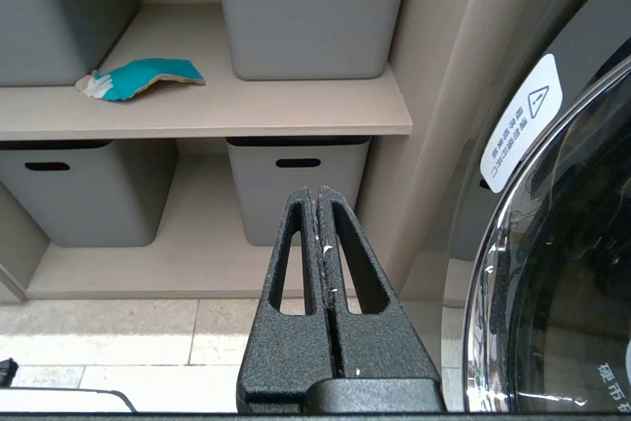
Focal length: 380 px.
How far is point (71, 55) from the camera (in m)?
0.54
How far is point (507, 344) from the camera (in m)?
0.30
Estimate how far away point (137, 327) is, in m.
0.79
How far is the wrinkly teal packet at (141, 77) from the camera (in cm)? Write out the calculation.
True size ≈ 17.0 cm
Edges: (83, 90), (194, 66)
Apparent size = √((194 − 83)² + (90 − 66)²) = 114 px
Distance = focal length × true size / apparent size = 380 × 17.0 / 114 = 56.7 cm
